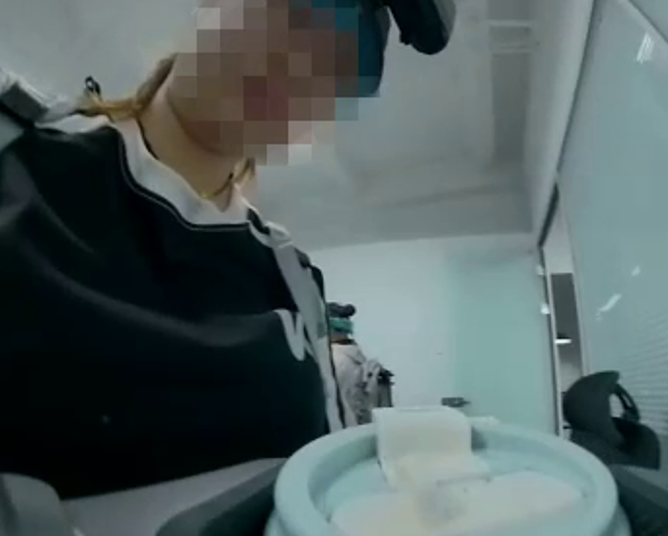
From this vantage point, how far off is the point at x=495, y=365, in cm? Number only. 189
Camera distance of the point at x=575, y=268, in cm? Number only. 114
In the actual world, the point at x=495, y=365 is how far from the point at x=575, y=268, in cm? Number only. 107
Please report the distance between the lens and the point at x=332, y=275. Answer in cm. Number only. 294
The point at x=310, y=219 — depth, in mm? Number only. 3341
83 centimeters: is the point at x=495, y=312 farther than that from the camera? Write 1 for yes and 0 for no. 1
